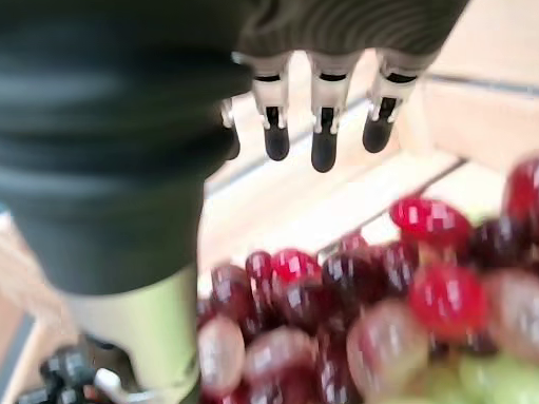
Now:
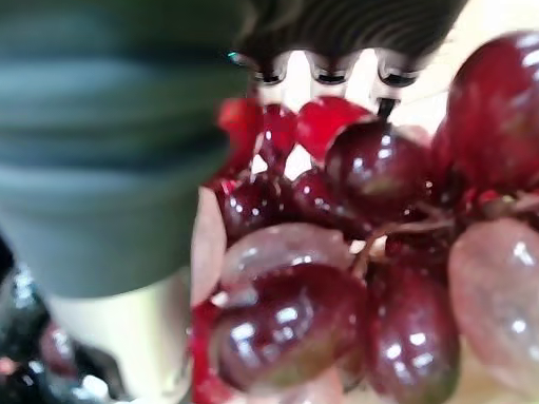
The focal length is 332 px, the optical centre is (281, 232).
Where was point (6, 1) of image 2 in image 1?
on the gripper
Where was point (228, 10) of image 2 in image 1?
on the gripper
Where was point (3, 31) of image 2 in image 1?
on the gripper
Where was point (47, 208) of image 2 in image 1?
on the gripper
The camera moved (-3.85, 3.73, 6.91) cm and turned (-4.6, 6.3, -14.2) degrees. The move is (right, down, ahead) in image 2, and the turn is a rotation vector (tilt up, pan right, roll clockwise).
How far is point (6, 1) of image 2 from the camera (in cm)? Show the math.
In image 1: it moves with the camera, so can't triangulate
Depth by eye ≈ 2.6 cm
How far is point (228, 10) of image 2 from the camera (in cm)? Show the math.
In image 1: it moves with the camera, so can't triangulate
Depth by eye ≈ 3.6 cm
